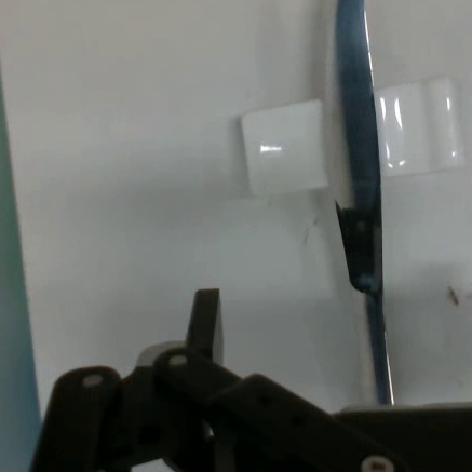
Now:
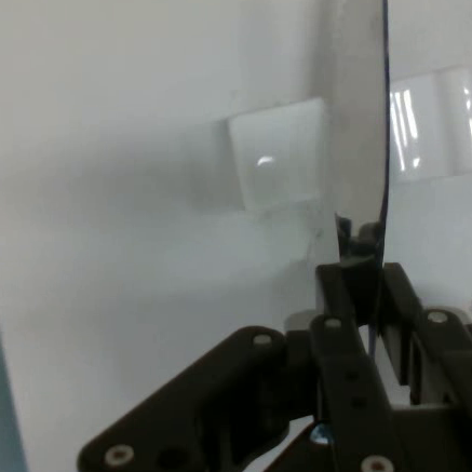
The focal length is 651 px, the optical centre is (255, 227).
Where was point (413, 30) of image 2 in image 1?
[406, 45]
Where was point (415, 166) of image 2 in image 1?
[401, 164]
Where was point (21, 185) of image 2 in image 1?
[58, 167]
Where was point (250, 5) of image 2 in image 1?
[265, 18]
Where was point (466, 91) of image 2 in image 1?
[447, 98]
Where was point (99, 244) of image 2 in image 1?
[124, 223]
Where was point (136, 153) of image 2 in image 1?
[160, 144]
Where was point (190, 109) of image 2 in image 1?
[209, 107]
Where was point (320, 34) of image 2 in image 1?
[325, 45]
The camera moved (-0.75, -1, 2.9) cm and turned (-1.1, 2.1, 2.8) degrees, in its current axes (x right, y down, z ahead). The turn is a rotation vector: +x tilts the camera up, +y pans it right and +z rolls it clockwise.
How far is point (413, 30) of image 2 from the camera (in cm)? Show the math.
Same point in image 1: (406, 45)
Lens distortion: small
With the camera's turn undone = (406, 45) rotated by (1.1, -2.1, -2.8) degrees = (373, 26)
Disparity in x = 373 - 413 = -40 px
Pixels from centre = 373 - 255 = 118 px
Depth = (focal length * move right - pixels from centre * move ahead) / disparity = (651 * (-0.75) - 118 * 2.9) / (-40) = (-488.25 - 342.2) / (-40) = -830.45 / (-40) = 20.8 cm
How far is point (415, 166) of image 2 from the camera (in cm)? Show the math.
Same point in image 1: (401, 164)
Lens distortion: small
With the camera's turn undone = (401, 164) rotated by (1.1, -2.1, -2.8) degrees = (373, 145)
Disparity in x = 373 - 415 = -42 px
Pixels from centre = 373 - 255 = 118 px
Depth = (focal length * move right - pixels from centre * move ahead) / disparity = (651 * (-0.75) - 118 * 2.9) / (-42) = (-488.25 - 342.2) / (-42) = -830.45 / (-42) = 19.8 cm
